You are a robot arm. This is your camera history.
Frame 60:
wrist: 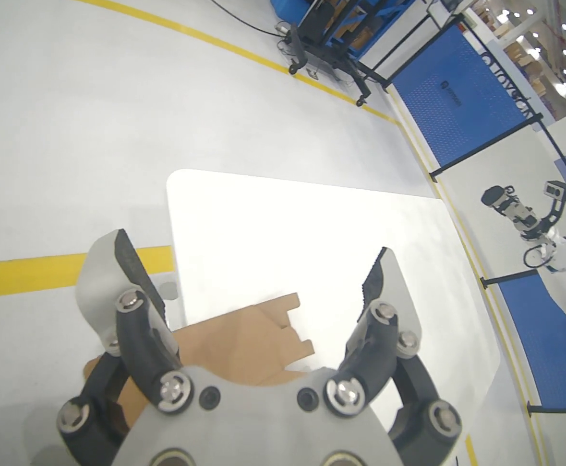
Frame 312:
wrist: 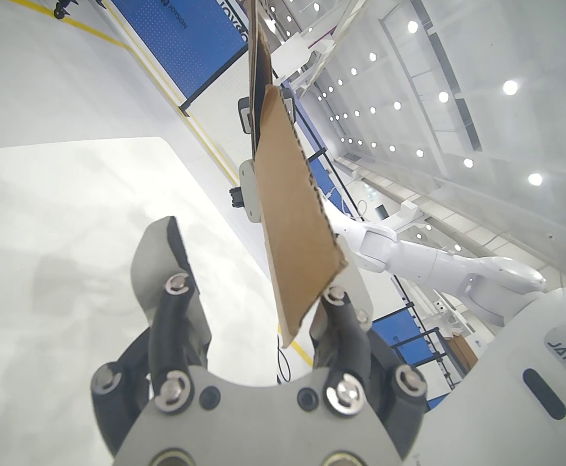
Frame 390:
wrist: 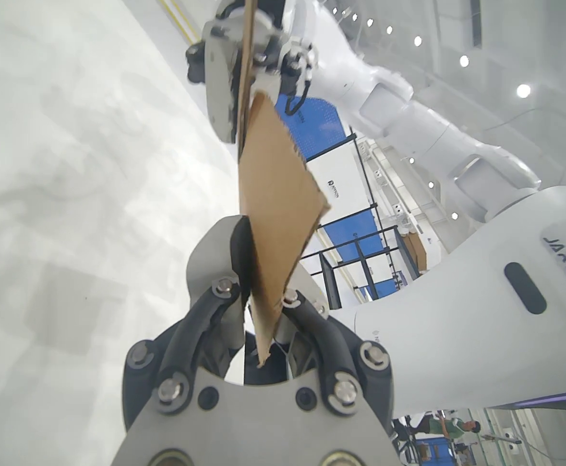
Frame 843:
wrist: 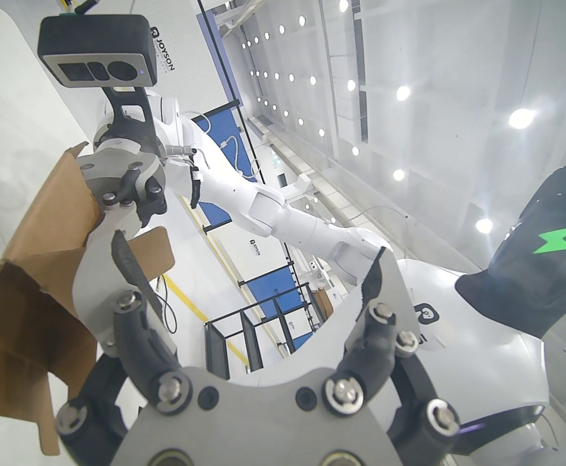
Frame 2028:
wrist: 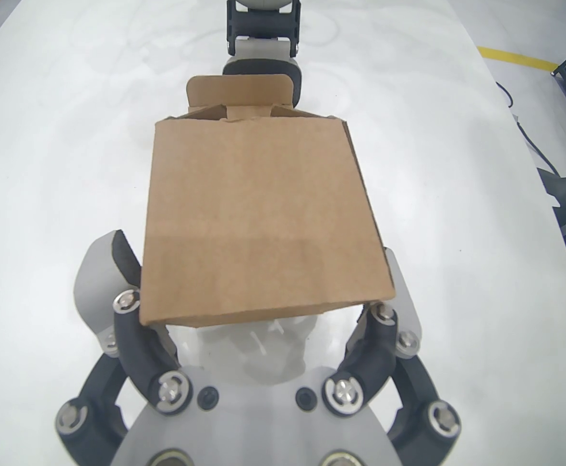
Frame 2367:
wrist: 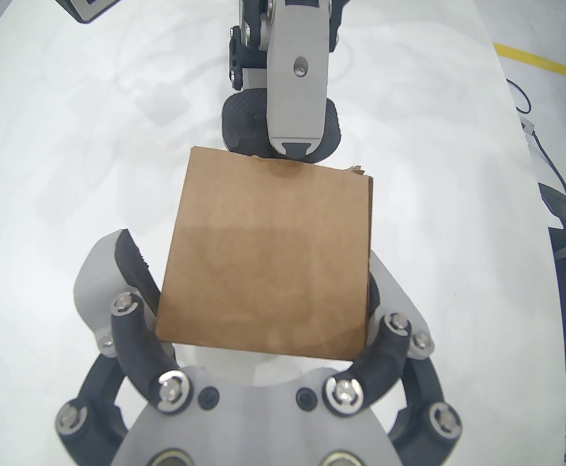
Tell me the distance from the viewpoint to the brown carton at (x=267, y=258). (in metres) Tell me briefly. Roughly 0.09 m from the viewpoint.
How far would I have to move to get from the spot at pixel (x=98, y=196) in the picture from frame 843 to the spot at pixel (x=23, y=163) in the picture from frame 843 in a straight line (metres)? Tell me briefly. Around 0.27 m.
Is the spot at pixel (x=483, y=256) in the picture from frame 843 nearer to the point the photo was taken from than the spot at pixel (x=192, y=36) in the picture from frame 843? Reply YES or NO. NO
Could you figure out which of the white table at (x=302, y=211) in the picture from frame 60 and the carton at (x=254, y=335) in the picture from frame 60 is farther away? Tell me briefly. The white table sits farther back.
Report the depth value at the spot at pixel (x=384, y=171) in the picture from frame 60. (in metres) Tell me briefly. 2.30 m or so.
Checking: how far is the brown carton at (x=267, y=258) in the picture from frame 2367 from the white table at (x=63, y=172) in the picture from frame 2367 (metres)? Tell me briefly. The distance is about 0.19 m.
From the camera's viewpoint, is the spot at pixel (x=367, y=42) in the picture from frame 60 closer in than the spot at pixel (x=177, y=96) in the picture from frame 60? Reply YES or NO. NO
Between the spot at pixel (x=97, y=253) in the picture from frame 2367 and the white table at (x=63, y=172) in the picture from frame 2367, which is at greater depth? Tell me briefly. The white table at (x=63, y=172) in the picture from frame 2367 is further away.
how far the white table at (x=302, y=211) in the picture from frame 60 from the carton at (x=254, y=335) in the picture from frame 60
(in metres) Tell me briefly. Best guess: 0.21 m.
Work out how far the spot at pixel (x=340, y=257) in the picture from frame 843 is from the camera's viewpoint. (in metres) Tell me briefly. I'd say 0.58 m.
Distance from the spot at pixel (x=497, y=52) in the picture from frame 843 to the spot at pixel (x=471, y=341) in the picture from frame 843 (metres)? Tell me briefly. Close to 3.94 m.
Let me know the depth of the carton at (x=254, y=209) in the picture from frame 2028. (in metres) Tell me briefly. Roughly 0.08 m from the viewpoint.
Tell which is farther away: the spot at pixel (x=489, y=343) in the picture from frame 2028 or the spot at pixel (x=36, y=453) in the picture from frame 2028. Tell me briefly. The spot at pixel (x=489, y=343) in the picture from frame 2028 is further away.
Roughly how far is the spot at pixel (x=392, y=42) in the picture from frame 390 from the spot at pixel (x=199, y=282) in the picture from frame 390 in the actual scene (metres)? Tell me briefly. Best guess: 7.28 m.
